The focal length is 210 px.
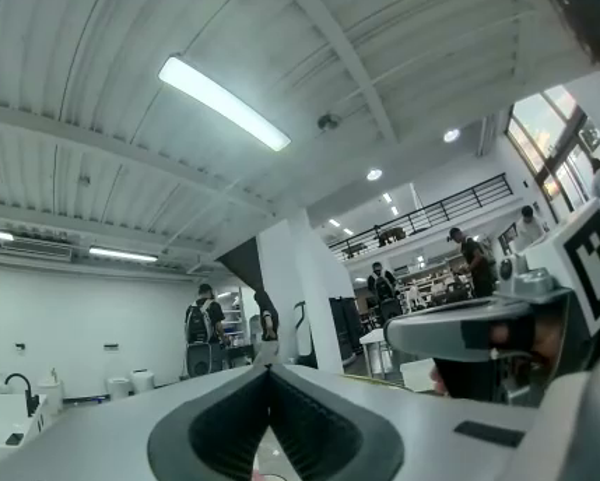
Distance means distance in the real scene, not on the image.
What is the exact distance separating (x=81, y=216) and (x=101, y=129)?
1.666 metres

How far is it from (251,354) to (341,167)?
2940mm

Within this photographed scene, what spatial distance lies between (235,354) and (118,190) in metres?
2.711

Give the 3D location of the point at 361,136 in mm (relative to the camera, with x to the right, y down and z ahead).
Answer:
(740, -1229, 2394)

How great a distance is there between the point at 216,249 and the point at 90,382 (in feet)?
11.722

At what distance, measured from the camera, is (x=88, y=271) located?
268.8 cm

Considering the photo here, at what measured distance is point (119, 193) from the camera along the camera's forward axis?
208.6cm

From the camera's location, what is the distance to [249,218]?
11.174 ft

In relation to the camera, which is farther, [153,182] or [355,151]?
[355,151]

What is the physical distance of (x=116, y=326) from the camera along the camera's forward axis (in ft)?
9.689

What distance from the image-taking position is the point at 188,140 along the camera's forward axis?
1.839 meters

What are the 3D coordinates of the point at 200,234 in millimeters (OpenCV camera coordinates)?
(-1825, -146, 3621)

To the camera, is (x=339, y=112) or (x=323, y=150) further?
(x=323, y=150)

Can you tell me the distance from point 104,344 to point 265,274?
342.9 centimetres

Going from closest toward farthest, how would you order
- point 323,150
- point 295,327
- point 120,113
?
point 120,113
point 323,150
point 295,327

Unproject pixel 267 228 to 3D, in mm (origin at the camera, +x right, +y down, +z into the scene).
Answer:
(-522, -201, 3420)

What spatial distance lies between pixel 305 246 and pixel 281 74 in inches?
75.81

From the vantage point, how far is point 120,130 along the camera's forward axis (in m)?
1.429

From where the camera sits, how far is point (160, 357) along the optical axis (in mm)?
3415

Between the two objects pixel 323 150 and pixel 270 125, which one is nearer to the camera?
pixel 270 125

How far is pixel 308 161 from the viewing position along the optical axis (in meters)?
2.616

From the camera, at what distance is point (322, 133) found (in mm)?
2233

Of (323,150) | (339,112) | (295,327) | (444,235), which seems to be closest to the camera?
(339,112)
